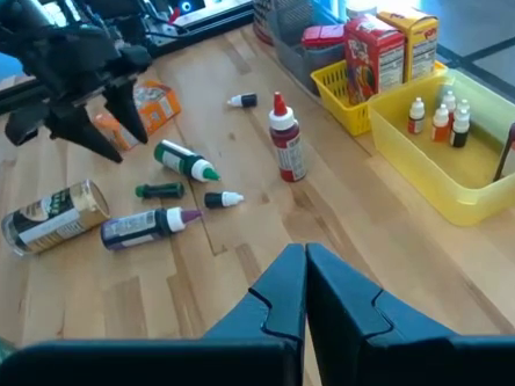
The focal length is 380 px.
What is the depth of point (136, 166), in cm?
56.4
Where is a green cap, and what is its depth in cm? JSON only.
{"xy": [211, 174], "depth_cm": 49.0}
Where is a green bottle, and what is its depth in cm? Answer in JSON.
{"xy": [186, 161], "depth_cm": 49.9}
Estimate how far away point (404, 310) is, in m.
0.07
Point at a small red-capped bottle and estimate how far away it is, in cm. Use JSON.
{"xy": [283, 124], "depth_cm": 41.8}
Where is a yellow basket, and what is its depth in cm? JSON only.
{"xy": [474, 201], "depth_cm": 35.0}
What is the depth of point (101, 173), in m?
0.57
